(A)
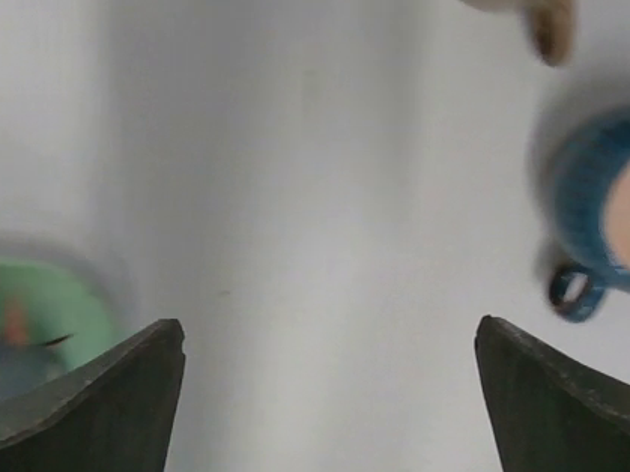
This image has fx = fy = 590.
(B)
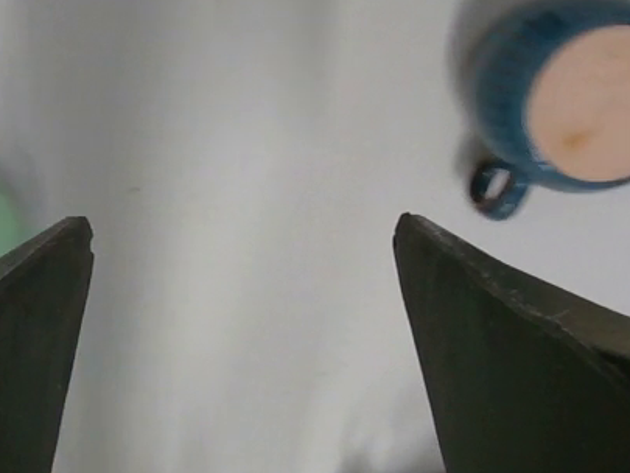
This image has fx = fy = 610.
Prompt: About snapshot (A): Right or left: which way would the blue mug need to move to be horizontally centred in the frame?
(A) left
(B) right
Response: (A) left

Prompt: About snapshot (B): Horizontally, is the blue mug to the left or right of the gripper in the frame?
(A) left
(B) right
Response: (B) right

